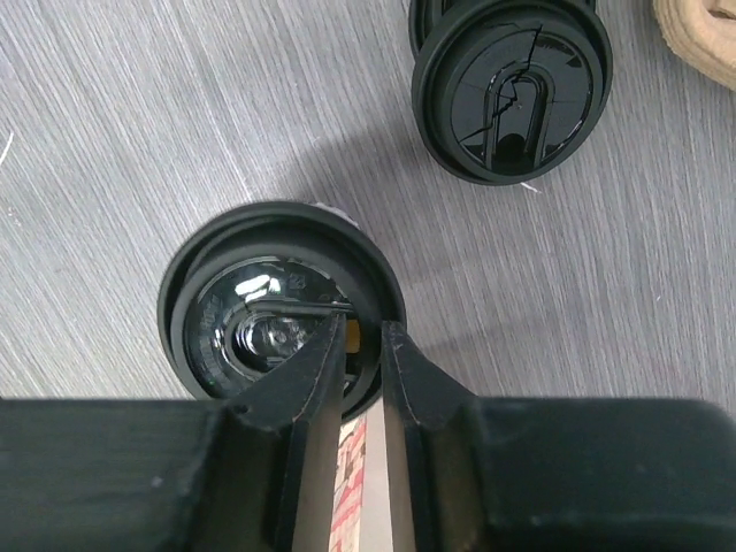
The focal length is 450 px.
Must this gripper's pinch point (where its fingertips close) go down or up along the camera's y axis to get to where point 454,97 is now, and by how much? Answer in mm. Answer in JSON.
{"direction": "up", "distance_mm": 95}

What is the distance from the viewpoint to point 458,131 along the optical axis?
204 millimetres

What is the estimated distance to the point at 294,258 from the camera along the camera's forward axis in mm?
145

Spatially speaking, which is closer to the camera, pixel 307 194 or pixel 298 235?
pixel 298 235

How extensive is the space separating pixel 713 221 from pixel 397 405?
0.860ft

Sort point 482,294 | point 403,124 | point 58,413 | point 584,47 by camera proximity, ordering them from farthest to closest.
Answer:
point 482,294, point 403,124, point 584,47, point 58,413

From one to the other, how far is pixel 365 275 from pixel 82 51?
0.210 m

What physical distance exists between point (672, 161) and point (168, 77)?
0.276 m

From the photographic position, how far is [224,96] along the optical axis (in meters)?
0.241

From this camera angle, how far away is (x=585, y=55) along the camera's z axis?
183 mm

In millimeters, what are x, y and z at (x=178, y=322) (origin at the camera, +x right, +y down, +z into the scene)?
(-63, 16, 149)

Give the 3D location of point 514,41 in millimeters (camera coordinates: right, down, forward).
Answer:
(59, -95, 181)

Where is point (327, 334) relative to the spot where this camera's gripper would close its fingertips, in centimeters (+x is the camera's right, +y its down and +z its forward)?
(-0.9, -0.2, -2.6)

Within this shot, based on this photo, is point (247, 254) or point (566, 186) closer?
point (247, 254)

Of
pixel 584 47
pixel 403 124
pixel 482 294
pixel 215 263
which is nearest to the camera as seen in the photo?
pixel 215 263

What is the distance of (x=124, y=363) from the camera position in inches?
11.81

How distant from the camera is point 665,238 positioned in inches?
10.13

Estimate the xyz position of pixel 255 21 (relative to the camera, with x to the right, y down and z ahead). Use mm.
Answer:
(-58, -130, 228)

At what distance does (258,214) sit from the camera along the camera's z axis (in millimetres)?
150

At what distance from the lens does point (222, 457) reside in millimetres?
39

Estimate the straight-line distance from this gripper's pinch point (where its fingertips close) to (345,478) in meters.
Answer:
0.107

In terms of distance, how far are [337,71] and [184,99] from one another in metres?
0.085

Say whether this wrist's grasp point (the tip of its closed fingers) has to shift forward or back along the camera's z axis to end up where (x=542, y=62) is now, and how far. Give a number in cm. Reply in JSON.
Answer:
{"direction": "forward", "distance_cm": 3.7}

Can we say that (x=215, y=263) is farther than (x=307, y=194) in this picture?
No

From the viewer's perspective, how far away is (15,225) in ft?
0.888

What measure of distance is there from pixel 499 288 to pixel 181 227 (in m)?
0.194

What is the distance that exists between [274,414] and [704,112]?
27.3cm
